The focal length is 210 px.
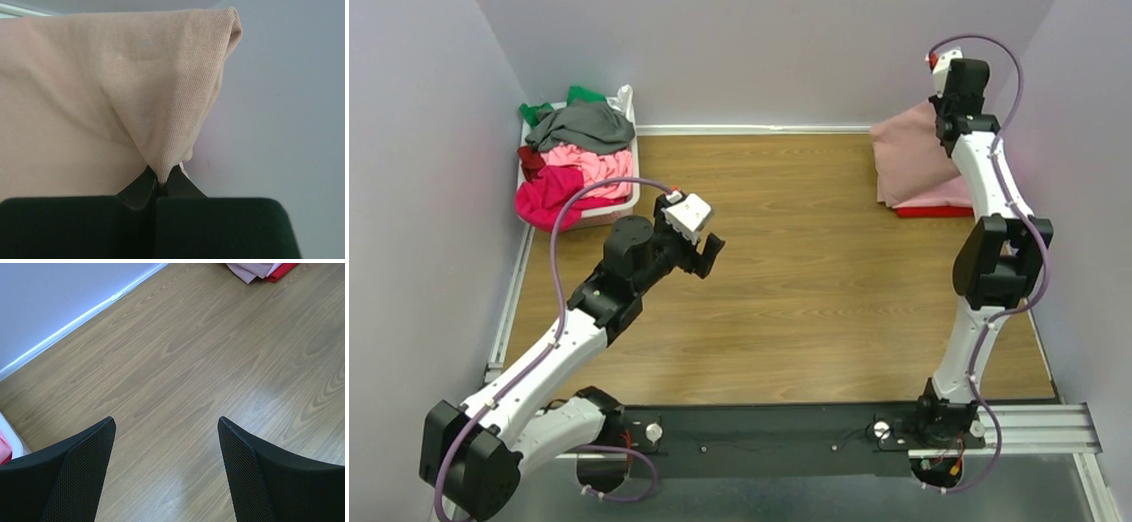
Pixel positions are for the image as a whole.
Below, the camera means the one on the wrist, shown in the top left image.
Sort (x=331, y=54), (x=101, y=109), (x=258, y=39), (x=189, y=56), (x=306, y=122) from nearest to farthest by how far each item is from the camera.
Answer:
(x=189, y=56), (x=101, y=109), (x=331, y=54), (x=306, y=122), (x=258, y=39)

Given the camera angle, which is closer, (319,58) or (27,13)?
(319,58)

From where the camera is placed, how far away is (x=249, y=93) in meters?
0.298

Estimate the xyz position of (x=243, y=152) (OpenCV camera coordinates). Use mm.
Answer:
(104, 32, 313)

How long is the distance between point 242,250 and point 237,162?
0.309 metres

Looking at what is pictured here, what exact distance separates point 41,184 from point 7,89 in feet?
0.308

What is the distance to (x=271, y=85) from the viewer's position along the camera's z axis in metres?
0.273

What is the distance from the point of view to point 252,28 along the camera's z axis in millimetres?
286

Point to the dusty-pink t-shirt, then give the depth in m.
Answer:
(162, 129), 0.110 m

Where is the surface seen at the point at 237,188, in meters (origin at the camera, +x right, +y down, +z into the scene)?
(0.099, 0.089, 0.326)

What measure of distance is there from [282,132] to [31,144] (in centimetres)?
27.6

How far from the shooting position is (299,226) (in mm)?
256

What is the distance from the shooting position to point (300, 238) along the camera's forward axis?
0.256 metres

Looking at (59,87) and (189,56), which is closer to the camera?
(189,56)

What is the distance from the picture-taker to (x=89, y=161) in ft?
0.611

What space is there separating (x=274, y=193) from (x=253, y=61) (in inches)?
7.14

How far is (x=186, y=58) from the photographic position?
0.347ft

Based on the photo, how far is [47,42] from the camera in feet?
0.619
